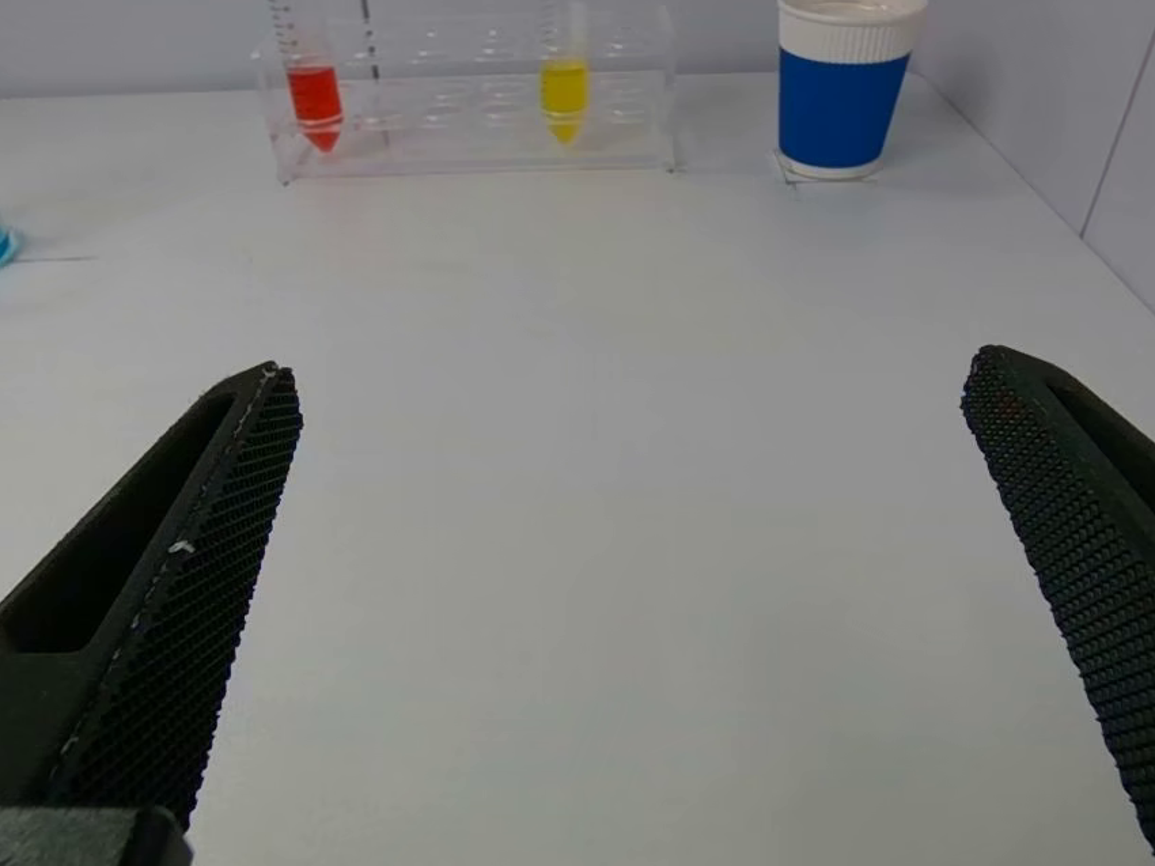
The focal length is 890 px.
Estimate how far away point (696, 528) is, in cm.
29.7
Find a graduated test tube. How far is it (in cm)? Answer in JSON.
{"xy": [313, 76], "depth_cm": 50.5}
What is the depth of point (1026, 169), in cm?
49.8
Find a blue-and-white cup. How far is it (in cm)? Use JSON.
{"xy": [849, 18], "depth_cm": 48.7}
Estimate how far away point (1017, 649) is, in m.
0.25
